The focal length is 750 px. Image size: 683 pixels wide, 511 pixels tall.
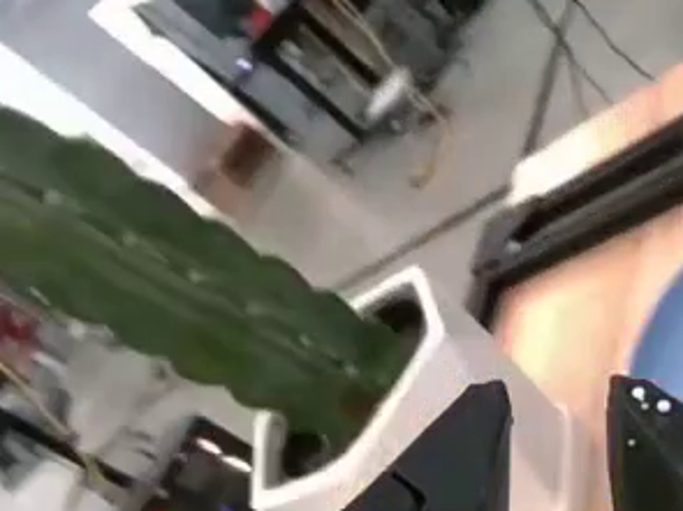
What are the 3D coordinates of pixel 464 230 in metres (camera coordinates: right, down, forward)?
(0.468, -0.096, 2.801)

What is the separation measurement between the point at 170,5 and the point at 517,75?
2054 mm

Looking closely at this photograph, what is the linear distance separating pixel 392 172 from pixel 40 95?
230.8cm

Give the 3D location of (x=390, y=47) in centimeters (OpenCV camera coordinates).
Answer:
(30.2, -123.0, 446.7)

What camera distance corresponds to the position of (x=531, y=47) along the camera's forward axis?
137.48 inches

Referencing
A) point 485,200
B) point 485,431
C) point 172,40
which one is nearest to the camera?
point 485,431

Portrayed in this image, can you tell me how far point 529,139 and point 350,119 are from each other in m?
1.81

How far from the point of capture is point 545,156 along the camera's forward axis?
678 millimetres

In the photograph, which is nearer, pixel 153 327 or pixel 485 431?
pixel 485 431

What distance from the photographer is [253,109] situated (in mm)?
4945

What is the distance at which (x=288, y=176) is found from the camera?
554.8cm

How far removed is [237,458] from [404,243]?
1.18m

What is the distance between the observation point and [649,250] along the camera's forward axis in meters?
0.47

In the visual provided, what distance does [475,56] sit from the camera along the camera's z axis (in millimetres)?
4044

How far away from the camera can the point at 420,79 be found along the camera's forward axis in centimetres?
435.5

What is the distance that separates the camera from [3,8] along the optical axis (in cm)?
474.4

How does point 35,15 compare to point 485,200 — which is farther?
point 35,15

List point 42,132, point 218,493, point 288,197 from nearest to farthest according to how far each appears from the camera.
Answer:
point 42,132
point 218,493
point 288,197

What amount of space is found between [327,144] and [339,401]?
4734 mm

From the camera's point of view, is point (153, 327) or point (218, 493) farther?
point (218, 493)

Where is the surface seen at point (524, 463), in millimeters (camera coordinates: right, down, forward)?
(90, 103, 358)

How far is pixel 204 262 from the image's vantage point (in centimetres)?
34.5

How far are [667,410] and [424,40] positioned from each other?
179.64 inches
